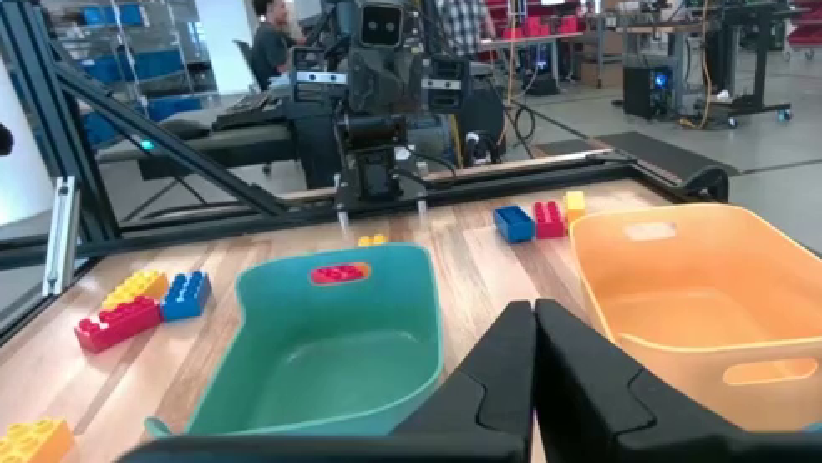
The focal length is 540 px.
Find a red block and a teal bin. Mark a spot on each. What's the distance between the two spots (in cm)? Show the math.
Red block: pixel (134, 315), depth ≈ 49.3 cm
Teal bin: pixel (328, 371), depth ≈ 40.7 cm
Gap in the image plane ≈ 20.6 cm
Depth gap = 49.3 − 40.7 = 8.6 cm
Total distance = √(gap in the image plane² + depth gap²) = √(20.6² + 8.6²) = 22.3 cm
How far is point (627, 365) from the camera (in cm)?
7.6
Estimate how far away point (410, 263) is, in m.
0.423
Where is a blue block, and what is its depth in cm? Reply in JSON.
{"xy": [191, 288], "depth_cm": 52.9}
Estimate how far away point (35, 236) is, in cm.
72.4
